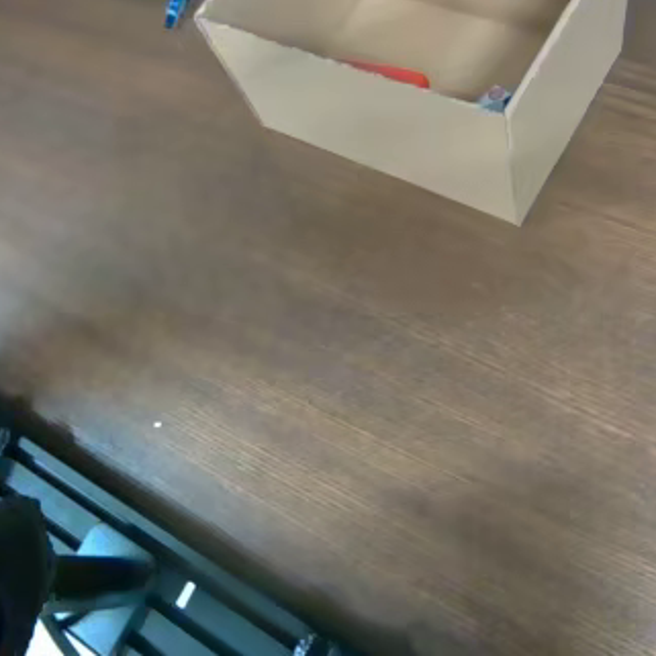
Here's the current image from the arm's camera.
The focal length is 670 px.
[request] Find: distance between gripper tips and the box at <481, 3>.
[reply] around 41.1 centimetres
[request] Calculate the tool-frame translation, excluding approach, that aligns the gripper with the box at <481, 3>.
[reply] right 7.1 centimetres, up 6.0 centimetres
